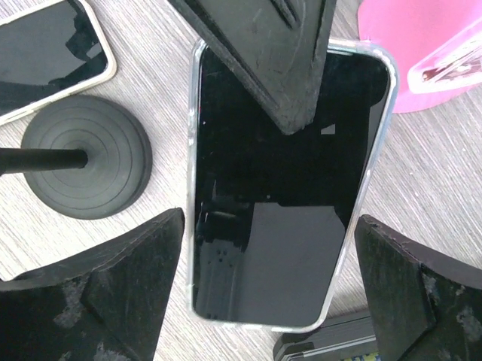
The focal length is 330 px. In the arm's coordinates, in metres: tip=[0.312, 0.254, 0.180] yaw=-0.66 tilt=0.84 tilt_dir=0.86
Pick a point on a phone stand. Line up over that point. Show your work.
Phone stand: pixel (82, 159)
Going straight down, the gripper lands at: (267, 218)
Error right in the image ≈ -0.152 m
Error up in the image ≈ 0.028 m
Image right, in the arm's axes = (cos(yaw), sin(yaw)) = (cos(-0.66), sin(-0.66)) = (0.790, -0.613)
Image up, in the arm's axes = (-sin(yaw), cos(yaw)) = (0.613, 0.790)
Move = error right × image right + error up × image up = -0.152 × (0.790, -0.613) + 0.028 × (0.613, 0.790) = (-0.103, 0.115) m
Goal = tip + move = (0.312, 0.254) + (-0.103, 0.115) = (0.209, 0.369) m
Length of the move = √((-0.103)² + 0.115²) = 0.154 m
Lined up before moving (within 0.02 m)? 0.154 ≥ 0.02, so no
